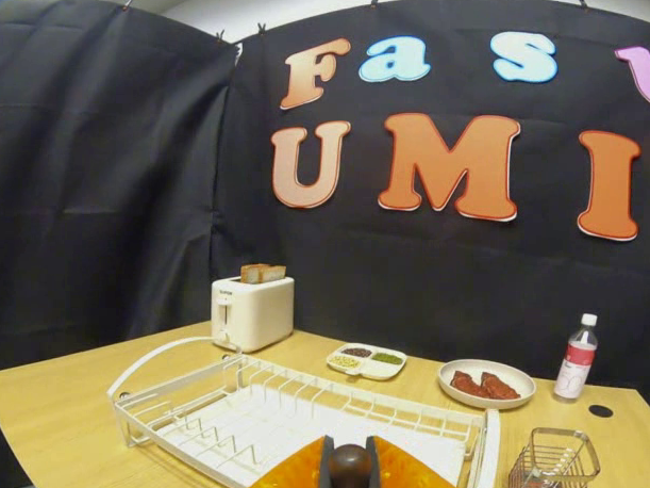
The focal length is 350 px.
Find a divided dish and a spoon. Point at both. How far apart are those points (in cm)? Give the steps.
Divided dish: at (366, 361), depth ≈ 68.7 cm
Spoon: at (350, 483), depth ≈ 10.6 cm
Difference in the image plane ≈ 8.6 cm
Depth difference = 68.7 - 10.6 = 58.1 cm
Distance = sqrt(difference in the image plane^2 + depth difference^2) = sqrt(8.6^2 + 58.1^2) = 58.7 cm
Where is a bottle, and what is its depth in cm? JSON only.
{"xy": [578, 357], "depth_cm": 52.8}
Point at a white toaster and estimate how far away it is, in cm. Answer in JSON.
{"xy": [252, 312], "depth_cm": 65.8}
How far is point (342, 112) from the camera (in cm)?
86.2
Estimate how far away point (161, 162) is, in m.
0.900
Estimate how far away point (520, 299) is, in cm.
72.0
